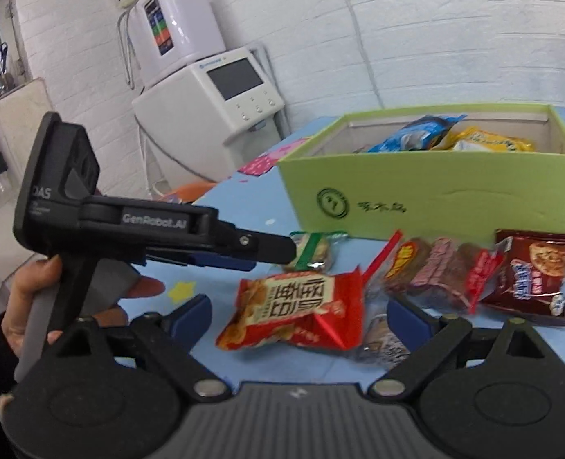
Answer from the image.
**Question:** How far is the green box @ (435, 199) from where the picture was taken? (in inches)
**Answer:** 8.8

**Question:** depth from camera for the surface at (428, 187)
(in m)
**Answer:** 0.224

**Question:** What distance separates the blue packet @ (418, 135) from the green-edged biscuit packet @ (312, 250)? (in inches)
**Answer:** 5.6

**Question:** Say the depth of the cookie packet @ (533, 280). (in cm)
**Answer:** 14.8

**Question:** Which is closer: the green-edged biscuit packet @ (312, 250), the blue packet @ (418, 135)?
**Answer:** blue packet

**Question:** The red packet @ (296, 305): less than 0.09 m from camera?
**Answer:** No.

